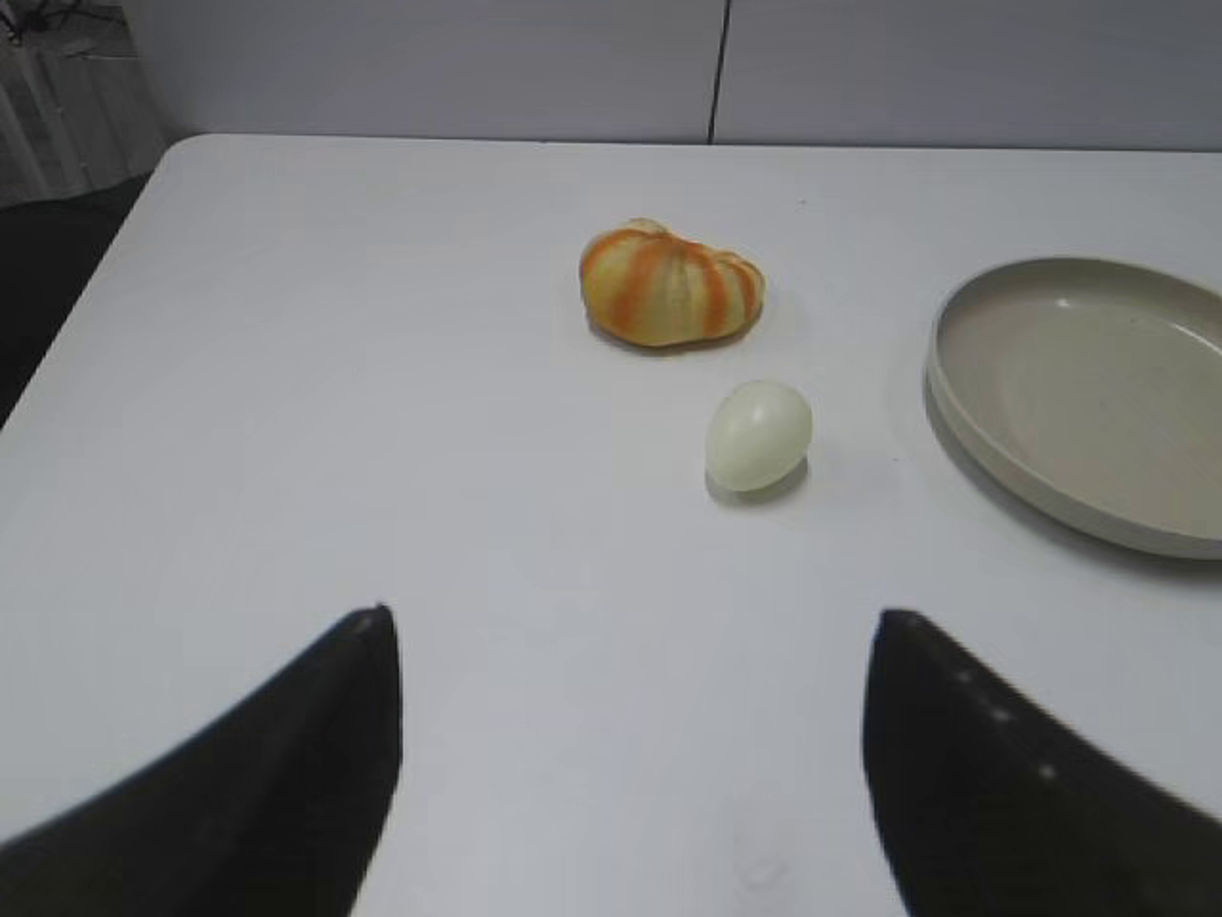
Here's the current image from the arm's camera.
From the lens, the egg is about 439 mm away.
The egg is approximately 48 mm in width.
